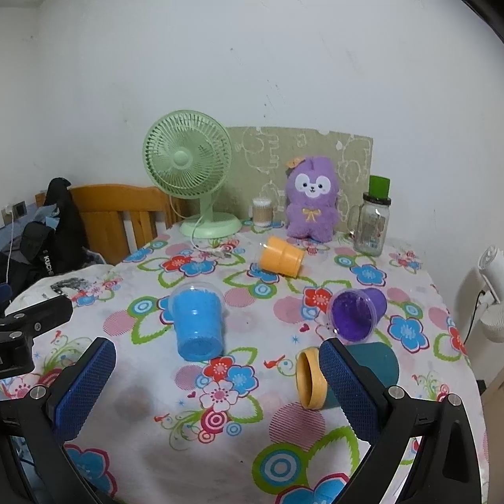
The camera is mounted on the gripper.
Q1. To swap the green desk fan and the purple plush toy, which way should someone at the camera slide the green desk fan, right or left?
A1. Right

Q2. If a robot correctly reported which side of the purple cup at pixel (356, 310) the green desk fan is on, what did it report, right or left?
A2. Left

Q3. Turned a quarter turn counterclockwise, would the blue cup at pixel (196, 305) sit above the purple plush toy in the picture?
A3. No

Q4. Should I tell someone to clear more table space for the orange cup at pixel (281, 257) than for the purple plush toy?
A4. No

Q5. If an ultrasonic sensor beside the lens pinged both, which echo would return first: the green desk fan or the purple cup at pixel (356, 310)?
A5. The purple cup

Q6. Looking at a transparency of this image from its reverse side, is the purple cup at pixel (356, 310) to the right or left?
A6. Left

